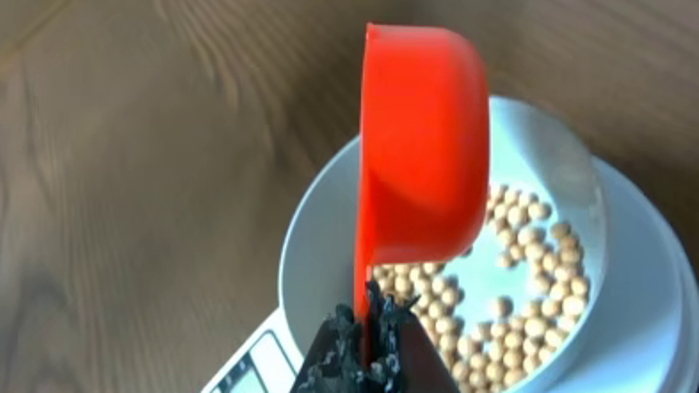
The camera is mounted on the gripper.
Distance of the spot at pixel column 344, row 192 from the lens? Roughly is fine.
Approximately 245 millimetres.

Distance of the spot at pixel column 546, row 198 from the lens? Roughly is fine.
Approximately 227 millimetres.

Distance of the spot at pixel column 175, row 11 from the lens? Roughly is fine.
Approximately 613 millimetres.

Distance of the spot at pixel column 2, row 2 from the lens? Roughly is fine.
Approximately 787 millimetres.

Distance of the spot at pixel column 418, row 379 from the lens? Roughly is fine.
Approximately 71 millimetres.

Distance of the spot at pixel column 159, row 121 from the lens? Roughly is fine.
Approximately 506 millimetres.

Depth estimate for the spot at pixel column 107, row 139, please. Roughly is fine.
Approximately 534 millimetres.

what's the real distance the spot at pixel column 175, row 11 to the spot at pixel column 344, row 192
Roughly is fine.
Approximately 459 millimetres.

